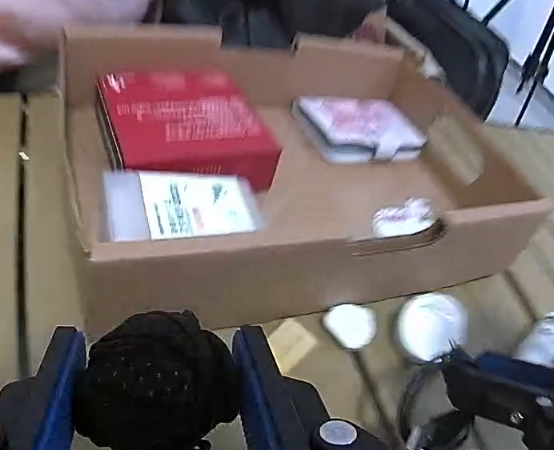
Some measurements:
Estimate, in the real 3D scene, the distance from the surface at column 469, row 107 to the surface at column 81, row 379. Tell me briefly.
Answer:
Close to 56 cm.
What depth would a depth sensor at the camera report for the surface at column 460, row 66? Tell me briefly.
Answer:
Around 55 cm.
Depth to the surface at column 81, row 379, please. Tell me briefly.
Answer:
Around 10 cm.
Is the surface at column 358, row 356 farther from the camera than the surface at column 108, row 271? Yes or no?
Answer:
Yes
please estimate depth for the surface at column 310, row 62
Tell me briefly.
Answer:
The camera is 40 cm from the surface at column 310, row 62.
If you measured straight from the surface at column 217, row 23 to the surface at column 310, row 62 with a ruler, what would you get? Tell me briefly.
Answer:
I get 9 cm.
